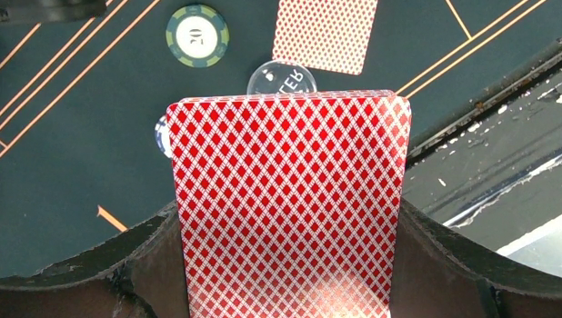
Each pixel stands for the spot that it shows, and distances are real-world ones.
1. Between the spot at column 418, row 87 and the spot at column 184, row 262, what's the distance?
Roughly 8.8 inches
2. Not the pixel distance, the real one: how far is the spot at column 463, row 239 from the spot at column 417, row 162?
Roughly 8.7 inches
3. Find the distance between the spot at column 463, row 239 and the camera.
Roughly 3.8 inches
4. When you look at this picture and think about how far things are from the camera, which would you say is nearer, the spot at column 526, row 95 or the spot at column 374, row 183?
The spot at column 374, row 183
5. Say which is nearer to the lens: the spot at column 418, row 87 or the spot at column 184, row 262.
The spot at column 184, row 262
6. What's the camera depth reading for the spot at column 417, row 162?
Roughly 12.0 inches
